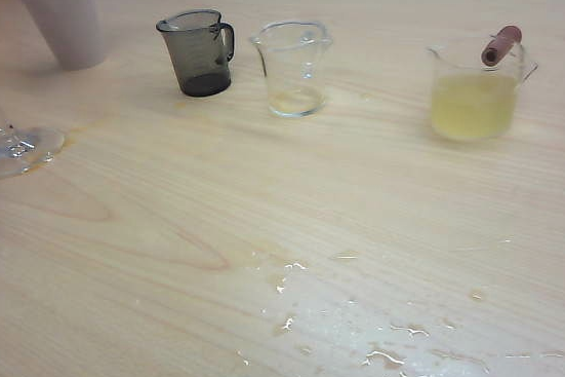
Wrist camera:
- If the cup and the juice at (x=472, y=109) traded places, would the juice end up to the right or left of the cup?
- left
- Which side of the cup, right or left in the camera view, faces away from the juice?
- left
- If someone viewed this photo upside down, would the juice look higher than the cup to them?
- yes
